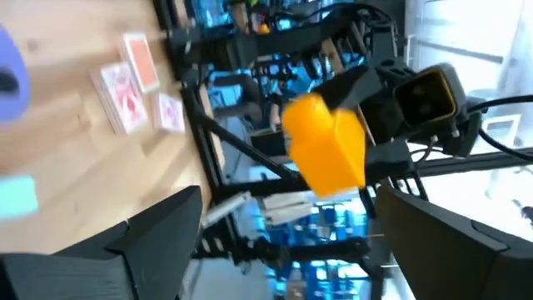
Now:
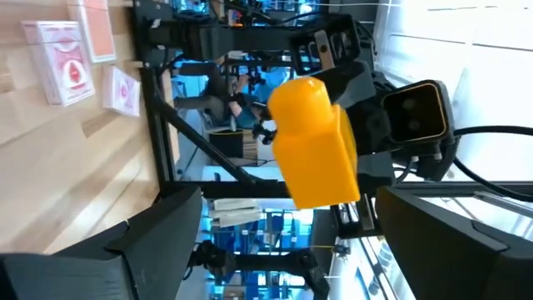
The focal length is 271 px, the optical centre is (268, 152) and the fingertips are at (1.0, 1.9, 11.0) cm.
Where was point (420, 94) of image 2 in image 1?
[428, 80]
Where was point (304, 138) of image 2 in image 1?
[311, 144]
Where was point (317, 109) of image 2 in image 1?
[318, 120]
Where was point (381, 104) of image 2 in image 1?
[392, 94]
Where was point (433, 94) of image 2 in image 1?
[439, 79]
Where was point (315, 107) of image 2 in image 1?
[316, 119]
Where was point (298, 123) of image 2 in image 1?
[305, 133]
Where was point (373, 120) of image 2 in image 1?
[386, 111]
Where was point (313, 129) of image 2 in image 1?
[316, 136]
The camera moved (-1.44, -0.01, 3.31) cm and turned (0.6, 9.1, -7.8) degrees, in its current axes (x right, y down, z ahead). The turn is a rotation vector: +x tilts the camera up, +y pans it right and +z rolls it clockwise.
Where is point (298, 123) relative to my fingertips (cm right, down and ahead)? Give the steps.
Match in image 1: (305, 133)
Lens distortion: small
Corrected for the turn = (305, 133) rotated by (-0.6, -9.1, 7.8) degrees = (264, 138)
Disparity in x = 264 - 298 = -34 px
Pixels from centre = 264 - 268 = -4 px
Depth = (focal length × move right - pixels from centre × move ahead) / disparity = (271 × (-1.44) - (-4) × 3.31) / (-34) = (-390.24 - (-13.24)) / (-34) = -377 / (-34) = 11.1 cm
Right of the camera = (x - centre x) × depth / focal length = (298 - 268) × 11.1 / 271 = 1.2 cm
Down from the camera = (y - centre y) × depth / focal length = (123 - 152) × 11.1 / 271 = -1.2 cm
From the fingertips = (right, down, depth) - fingertips = (1.2, -1.2, 11.1) - (1.0, 1.9, 11.0) = (0.2, -3.1, 0.1) cm
Is that point where the fingertips would close? no
